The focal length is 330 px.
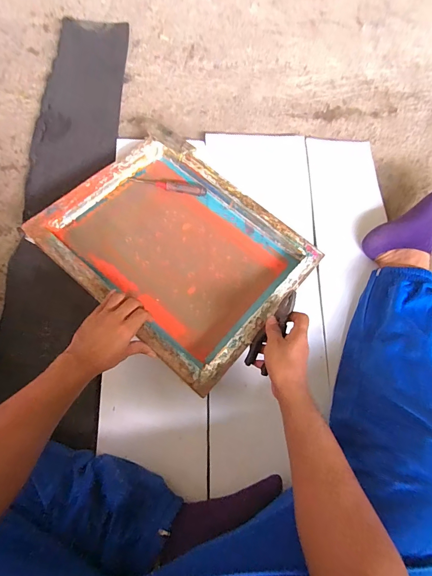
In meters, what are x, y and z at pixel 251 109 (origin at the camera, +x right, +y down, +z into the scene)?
(0.087, -0.440, 0.826)

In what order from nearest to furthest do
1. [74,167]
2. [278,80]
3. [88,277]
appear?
1. [88,277]
2. [74,167]
3. [278,80]

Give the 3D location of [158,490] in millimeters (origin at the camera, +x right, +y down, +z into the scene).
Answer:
(-91, 320, 528)

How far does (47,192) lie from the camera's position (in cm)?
73.7

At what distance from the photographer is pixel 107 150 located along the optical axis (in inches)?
30.64

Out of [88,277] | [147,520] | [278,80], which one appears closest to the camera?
[147,520]

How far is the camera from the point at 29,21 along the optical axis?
34.93 inches

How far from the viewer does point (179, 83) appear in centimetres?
84.4

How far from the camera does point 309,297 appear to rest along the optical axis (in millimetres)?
683

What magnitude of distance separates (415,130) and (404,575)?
34.26 inches

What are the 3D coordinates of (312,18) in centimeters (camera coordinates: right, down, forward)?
(26.3, -73.3, 90.9)

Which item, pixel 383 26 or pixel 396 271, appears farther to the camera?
pixel 383 26

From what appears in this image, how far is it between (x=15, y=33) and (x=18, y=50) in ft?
0.183

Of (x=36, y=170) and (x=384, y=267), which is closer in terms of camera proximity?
(x=384, y=267)

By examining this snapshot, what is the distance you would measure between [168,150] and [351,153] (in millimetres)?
422

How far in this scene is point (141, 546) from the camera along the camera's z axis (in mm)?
481

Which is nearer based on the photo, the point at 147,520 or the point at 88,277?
the point at 147,520

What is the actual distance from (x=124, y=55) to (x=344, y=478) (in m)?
1.008

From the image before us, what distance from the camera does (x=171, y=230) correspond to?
69.8cm

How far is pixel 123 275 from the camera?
654 mm

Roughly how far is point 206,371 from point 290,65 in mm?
808

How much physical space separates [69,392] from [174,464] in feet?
0.814

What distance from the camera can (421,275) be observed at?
0.609 metres
